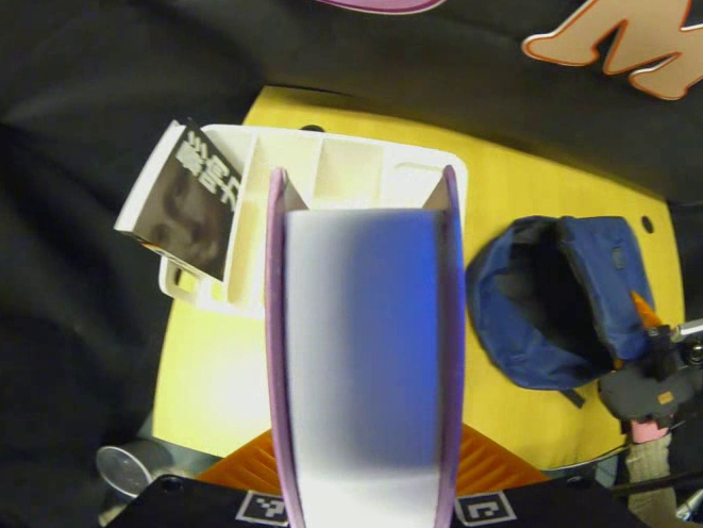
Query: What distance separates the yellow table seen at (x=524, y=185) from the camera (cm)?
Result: 61 cm.
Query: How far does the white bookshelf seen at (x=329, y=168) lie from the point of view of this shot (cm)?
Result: Roughly 44 cm from the viewpoint.
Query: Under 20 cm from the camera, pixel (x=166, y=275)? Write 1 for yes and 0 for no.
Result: 0
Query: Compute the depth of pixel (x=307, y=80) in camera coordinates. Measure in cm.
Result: Approximately 52 cm.
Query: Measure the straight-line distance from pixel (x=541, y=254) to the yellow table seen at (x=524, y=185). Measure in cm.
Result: That's roughly 18 cm.
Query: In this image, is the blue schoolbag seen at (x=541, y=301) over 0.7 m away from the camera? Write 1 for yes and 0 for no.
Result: 0
